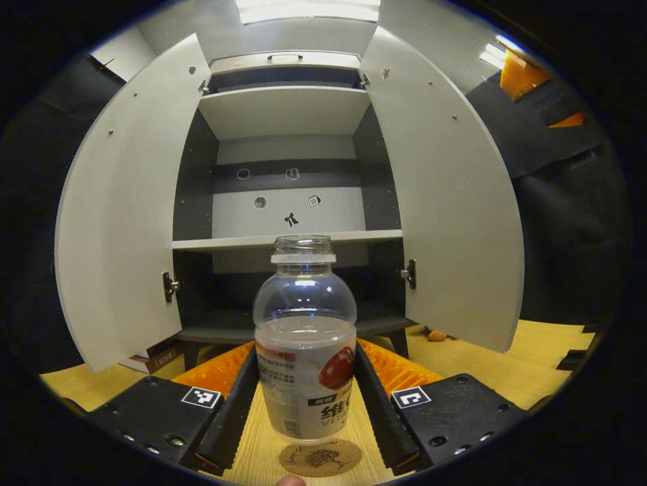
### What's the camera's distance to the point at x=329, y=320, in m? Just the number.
0.103

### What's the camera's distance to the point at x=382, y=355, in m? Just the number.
0.112

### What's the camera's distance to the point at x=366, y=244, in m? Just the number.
0.594

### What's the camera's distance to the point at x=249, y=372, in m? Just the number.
0.096

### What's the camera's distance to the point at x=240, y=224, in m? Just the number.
0.593

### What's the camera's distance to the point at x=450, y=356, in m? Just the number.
0.362

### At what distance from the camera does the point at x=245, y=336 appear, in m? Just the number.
0.325

